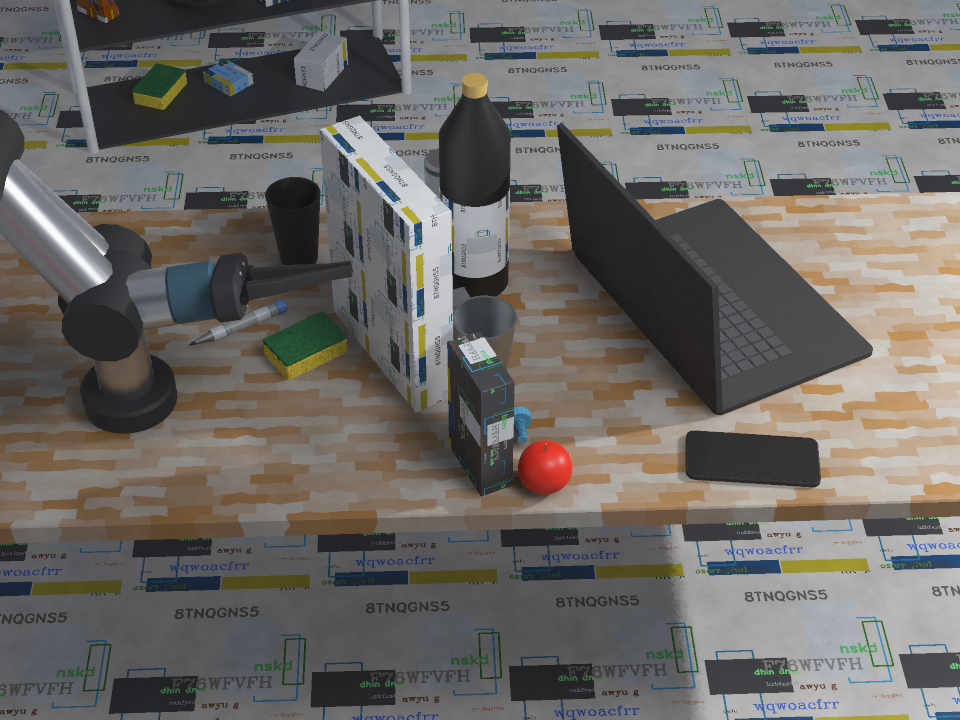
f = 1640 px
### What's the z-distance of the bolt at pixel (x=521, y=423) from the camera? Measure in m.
1.94 meters

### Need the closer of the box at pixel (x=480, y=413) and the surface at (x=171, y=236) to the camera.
the box at pixel (x=480, y=413)

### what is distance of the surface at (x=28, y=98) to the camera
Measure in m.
3.61 meters

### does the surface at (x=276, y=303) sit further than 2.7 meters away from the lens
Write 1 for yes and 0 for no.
0

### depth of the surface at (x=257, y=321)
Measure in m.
2.09 meters

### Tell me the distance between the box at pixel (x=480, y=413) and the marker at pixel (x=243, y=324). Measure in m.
0.43 meters

